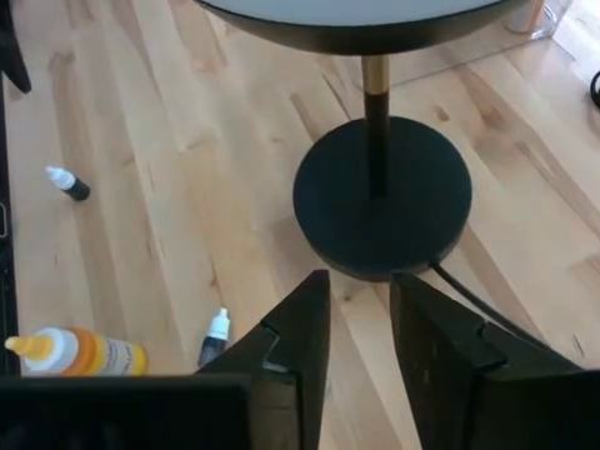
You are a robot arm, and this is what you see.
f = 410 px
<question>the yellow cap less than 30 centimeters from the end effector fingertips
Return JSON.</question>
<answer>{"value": true}</answer>
